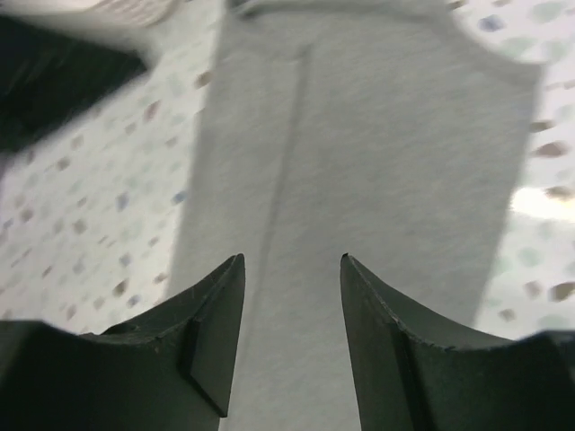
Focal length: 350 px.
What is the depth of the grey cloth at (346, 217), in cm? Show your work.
Actual size ≈ 30.7 cm
Edges: (189, 185), (495, 248)
Size in the image = √((495 - 189)² + (248 - 185)²) = 312 px
Depth = focal length × actual size / size in the image = 350 × 30.7 / 312 = 34.4 cm
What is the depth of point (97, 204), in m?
0.452
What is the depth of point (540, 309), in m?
0.272
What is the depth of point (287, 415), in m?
0.356
